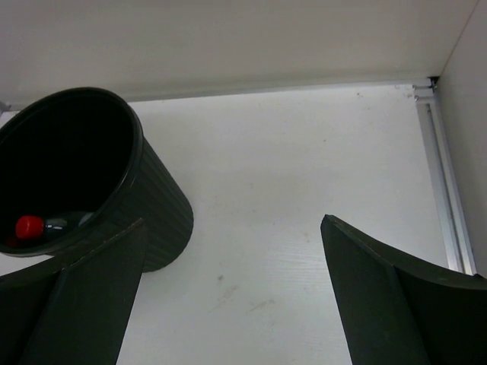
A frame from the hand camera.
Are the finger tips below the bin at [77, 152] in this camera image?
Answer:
yes
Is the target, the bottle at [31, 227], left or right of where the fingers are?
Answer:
left
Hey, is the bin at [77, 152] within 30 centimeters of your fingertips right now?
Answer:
no
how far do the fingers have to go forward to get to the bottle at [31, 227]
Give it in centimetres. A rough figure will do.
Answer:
12 centimeters
